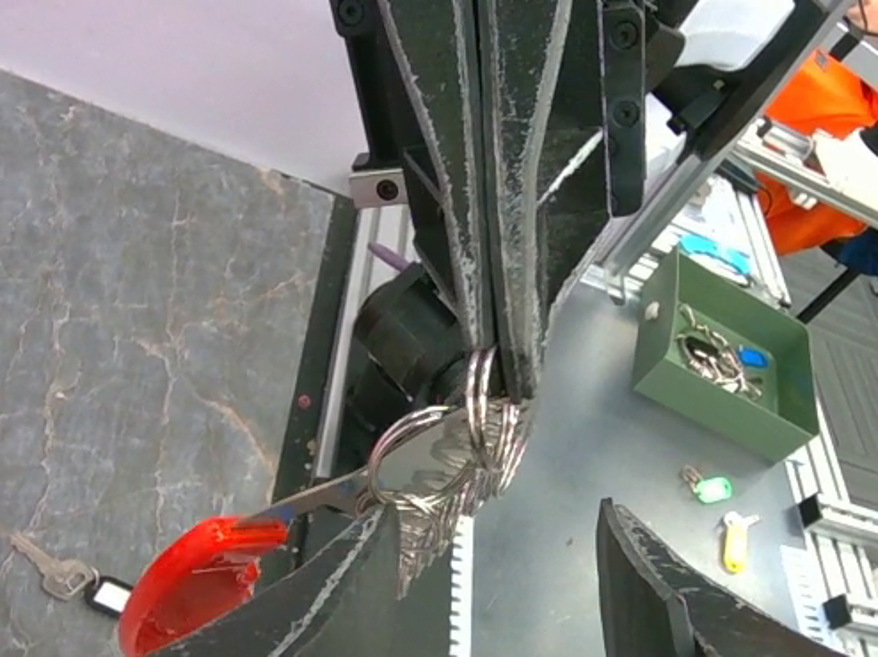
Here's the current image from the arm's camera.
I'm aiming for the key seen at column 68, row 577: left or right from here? left
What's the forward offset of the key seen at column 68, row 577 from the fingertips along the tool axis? 13.9 cm
